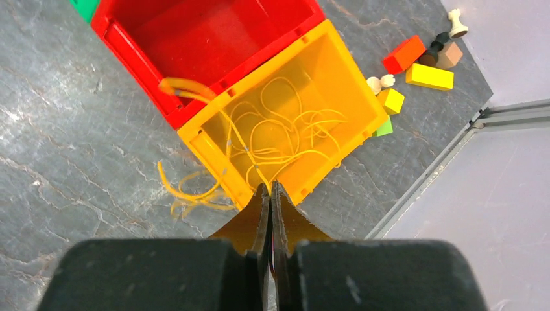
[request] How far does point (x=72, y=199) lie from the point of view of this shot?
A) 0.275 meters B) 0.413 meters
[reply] A
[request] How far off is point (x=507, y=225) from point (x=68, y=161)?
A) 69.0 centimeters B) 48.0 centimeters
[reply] B
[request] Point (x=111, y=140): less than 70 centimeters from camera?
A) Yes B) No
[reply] A
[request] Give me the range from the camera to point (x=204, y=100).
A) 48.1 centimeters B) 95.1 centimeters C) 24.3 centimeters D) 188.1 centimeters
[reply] C
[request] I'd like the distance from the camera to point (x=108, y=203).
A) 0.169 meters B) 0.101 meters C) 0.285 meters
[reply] C
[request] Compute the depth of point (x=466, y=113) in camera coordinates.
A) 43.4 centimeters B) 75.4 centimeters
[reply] A
